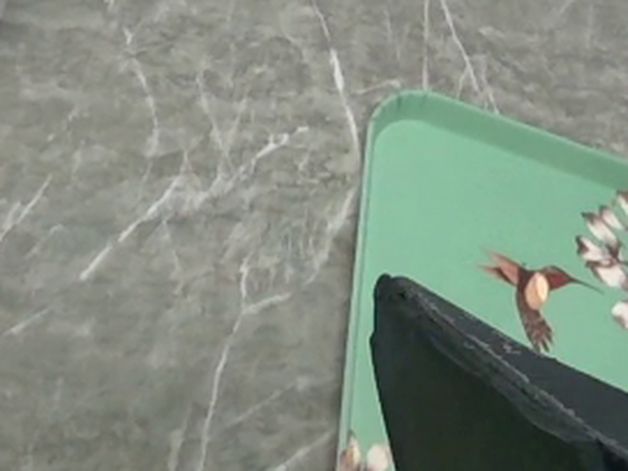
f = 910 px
depth of the spot at pixel (301, 407) relative to the spot at pixel (469, 372), how much more
Measure in inches. No need to be exact. Say it as you would aloud.
Thirteen inches
camera to the spot at pixel (589, 335) distance pls
Measure in inches. No need to be exact. Say it as you would aloud.
Twenty-one inches
Determine whether the spot at pixel (266, 192) or the spot at pixel (559, 114) is closer to the camera.
The spot at pixel (266, 192)
